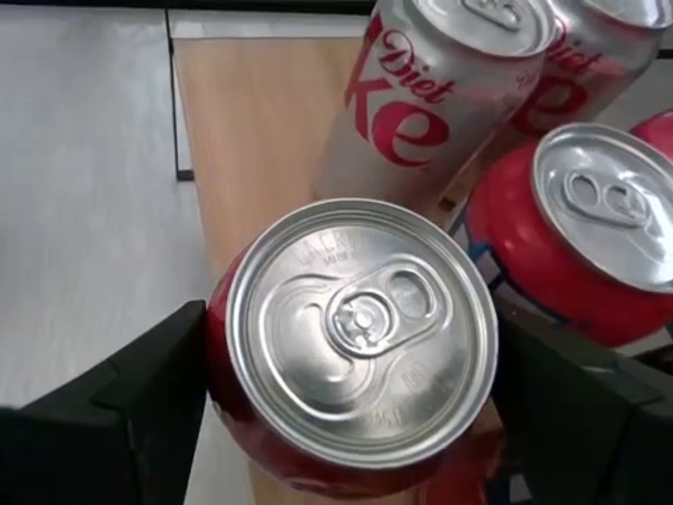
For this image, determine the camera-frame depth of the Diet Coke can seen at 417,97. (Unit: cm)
roughly 17.2 cm

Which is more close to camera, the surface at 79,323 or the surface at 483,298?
the surface at 483,298

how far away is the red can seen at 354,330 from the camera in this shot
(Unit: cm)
roughly 8.7 cm

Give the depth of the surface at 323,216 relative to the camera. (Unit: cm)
roughly 9.5 cm

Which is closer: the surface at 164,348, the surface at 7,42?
the surface at 164,348

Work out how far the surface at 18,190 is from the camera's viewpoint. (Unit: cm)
roughly 36.2 cm

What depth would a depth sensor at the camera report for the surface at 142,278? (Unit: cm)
roughly 35.7 cm

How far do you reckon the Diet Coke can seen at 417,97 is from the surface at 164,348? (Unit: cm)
roughly 13.5 cm

